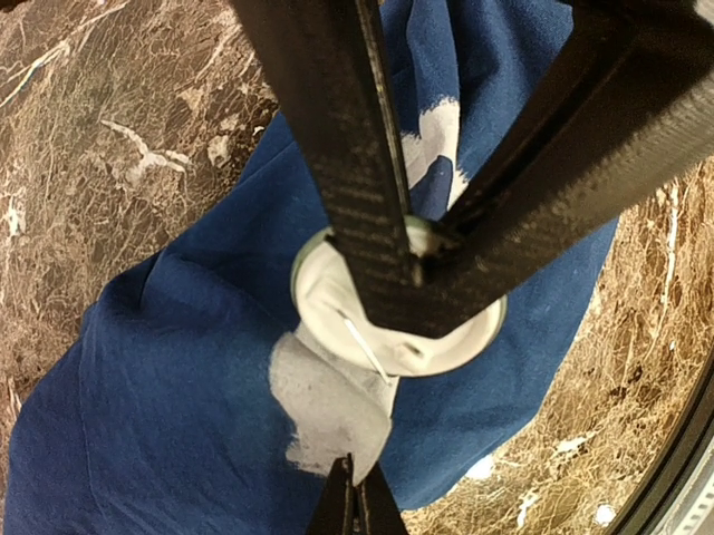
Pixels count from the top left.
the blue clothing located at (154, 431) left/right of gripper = left
